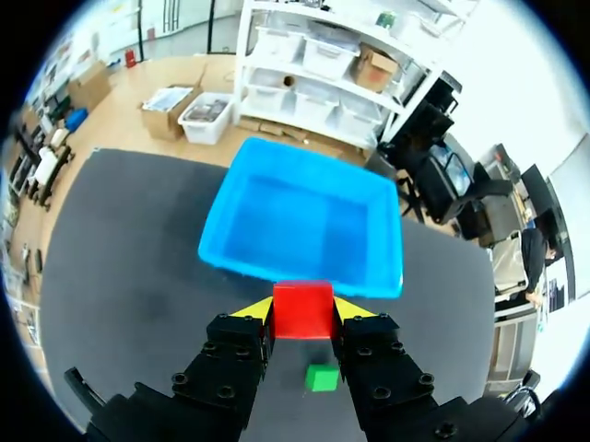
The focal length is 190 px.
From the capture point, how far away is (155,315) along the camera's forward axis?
0.176 meters

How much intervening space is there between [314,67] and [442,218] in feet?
3.551

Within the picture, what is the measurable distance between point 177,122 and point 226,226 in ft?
4.366

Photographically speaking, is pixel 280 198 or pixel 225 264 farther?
pixel 280 198

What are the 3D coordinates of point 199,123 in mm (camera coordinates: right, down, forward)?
(-664, -651, 993)

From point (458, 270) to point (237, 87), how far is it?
1.462 metres

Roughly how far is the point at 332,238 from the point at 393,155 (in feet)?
3.793

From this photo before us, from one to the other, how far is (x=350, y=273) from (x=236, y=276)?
0.520ft

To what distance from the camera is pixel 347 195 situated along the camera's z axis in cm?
30.7

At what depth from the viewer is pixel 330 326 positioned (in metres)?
0.097

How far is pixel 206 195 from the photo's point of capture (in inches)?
10.33

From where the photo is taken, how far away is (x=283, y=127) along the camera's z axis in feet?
4.309

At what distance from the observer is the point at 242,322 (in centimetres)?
8.0

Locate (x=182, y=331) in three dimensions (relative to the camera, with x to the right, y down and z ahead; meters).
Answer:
(-0.151, 0.133, 0.181)

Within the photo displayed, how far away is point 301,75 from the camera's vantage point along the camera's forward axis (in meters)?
0.876

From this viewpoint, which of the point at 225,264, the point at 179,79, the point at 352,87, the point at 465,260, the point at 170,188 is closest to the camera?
the point at 225,264

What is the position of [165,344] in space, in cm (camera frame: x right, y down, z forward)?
(-17.5, 15.2, 16.5)

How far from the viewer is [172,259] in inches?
8.39

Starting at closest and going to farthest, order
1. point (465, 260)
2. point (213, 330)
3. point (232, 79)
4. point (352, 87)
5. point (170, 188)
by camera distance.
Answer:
point (213, 330), point (170, 188), point (465, 260), point (352, 87), point (232, 79)

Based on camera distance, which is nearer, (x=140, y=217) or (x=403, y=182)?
(x=140, y=217)

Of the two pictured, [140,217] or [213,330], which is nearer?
[213,330]

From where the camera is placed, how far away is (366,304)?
259 mm

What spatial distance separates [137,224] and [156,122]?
1.287 metres
